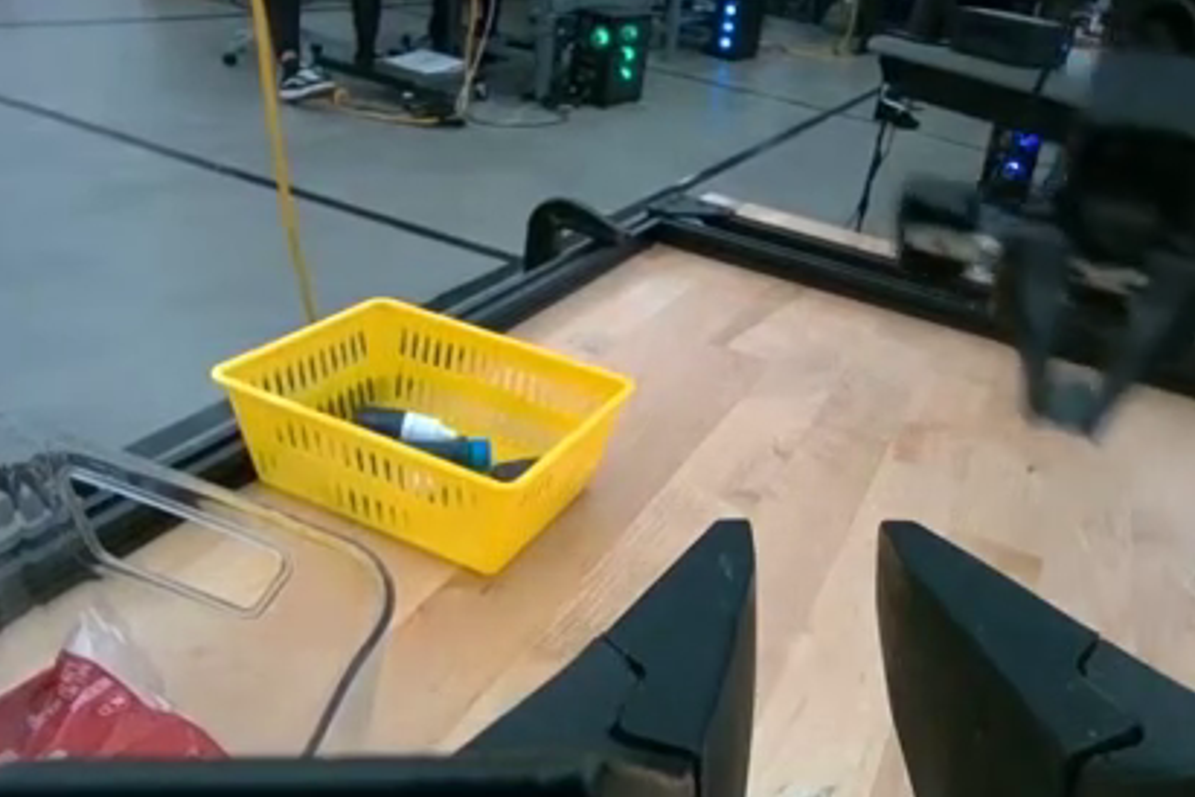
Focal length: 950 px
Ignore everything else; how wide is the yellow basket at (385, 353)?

15.9 cm

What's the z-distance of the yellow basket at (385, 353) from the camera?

48.5 cm

